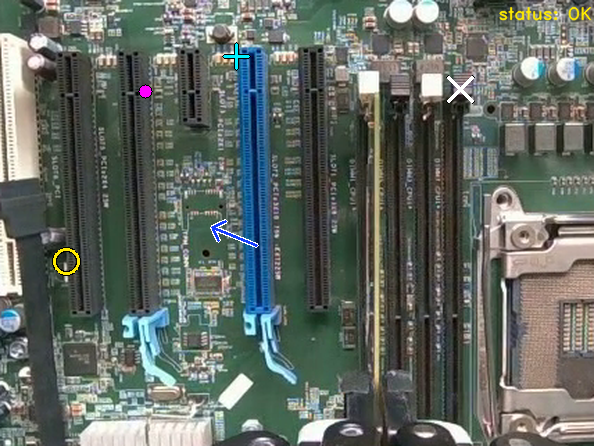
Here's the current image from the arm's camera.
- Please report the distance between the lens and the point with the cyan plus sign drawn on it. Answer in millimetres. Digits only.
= 193
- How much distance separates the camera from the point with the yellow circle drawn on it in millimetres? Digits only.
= 204
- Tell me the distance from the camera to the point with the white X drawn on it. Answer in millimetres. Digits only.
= 172
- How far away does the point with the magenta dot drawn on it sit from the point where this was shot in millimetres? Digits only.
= 193
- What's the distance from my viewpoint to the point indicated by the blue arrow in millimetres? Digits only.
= 200
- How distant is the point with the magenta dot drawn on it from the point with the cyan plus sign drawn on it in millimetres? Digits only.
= 34
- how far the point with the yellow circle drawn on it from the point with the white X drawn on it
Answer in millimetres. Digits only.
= 150
